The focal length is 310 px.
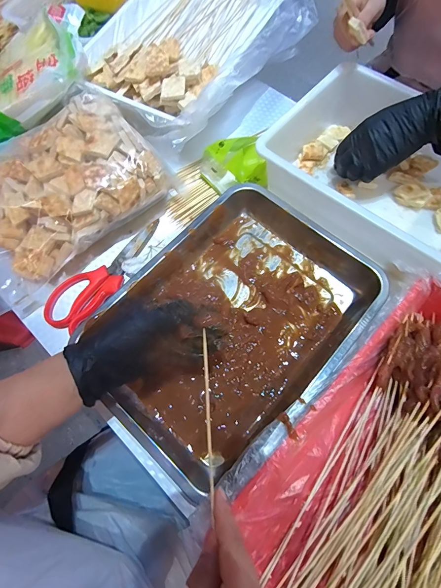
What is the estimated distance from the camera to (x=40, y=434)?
282mm

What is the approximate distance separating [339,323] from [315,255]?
104mm

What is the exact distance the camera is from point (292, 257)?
0.467m

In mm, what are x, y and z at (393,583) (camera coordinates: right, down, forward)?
(156, 261, 281)

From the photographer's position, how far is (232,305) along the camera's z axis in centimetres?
44.1

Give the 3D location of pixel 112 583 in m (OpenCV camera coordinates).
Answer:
(-0.080, 0.214, 0.231)

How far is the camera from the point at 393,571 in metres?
0.284

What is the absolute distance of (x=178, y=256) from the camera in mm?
450

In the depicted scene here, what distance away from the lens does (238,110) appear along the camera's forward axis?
0.591 metres

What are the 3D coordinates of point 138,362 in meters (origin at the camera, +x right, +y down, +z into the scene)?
(-0.083, 0.070, 0.317)

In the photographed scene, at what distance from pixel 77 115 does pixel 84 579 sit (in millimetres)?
523

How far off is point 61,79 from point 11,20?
296 mm

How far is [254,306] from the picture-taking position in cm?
43.8

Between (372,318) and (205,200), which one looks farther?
(205,200)

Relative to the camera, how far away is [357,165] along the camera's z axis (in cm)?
45.6

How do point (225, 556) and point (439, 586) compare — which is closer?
point (225, 556)

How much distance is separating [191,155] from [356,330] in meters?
0.427

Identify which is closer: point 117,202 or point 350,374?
point 350,374

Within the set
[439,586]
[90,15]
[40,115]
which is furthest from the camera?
[90,15]

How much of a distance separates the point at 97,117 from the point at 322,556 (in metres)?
0.594

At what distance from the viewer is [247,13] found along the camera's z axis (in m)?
0.621

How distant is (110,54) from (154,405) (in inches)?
23.24

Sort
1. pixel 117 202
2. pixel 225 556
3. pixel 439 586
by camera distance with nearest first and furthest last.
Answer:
pixel 225 556, pixel 439 586, pixel 117 202
